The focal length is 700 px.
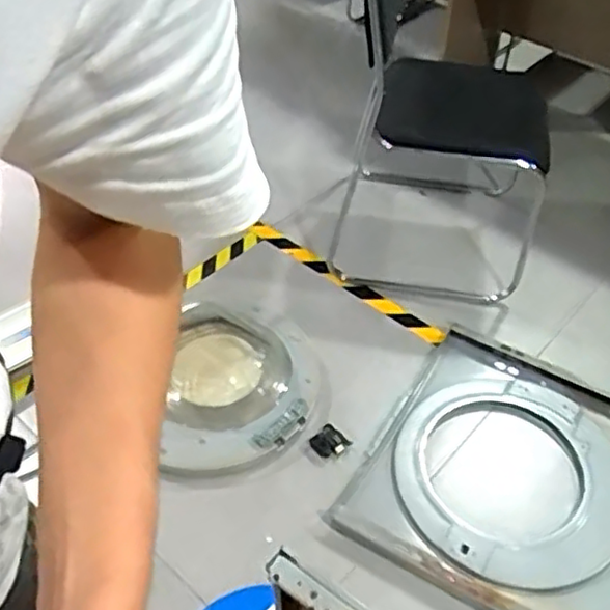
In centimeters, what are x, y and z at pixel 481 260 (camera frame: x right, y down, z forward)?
(39.3, -9.8, 152.9)

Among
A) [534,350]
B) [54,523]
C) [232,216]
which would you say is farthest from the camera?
[534,350]

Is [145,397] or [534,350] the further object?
[534,350]

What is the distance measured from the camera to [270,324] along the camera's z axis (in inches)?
57.67

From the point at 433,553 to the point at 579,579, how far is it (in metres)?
0.242

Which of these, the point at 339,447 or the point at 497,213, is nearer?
the point at 339,447

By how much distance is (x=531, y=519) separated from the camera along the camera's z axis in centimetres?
124.5

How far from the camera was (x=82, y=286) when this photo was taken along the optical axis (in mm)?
364

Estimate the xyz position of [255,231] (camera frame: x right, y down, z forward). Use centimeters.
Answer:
(-11.5, -17.1, 163.4)

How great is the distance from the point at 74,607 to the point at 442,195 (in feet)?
4.859

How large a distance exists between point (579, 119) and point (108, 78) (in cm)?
157.6

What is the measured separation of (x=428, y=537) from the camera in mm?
1214

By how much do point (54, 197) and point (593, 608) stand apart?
107.0 centimetres

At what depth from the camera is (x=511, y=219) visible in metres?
1.533

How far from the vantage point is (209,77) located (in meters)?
0.249

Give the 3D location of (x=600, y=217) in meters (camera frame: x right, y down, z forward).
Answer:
(0.663, -0.197, 1.534)

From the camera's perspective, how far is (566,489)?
48.86 inches

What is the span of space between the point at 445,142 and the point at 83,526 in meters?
1.117

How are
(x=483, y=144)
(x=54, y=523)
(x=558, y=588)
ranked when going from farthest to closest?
(x=483, y=144) → (x=558, y=588) → (x=54, y=523)

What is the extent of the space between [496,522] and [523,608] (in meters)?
0.190

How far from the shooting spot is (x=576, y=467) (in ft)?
4.065

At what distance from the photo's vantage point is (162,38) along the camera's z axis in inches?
9.02

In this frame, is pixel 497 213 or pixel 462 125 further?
pixel 497 213
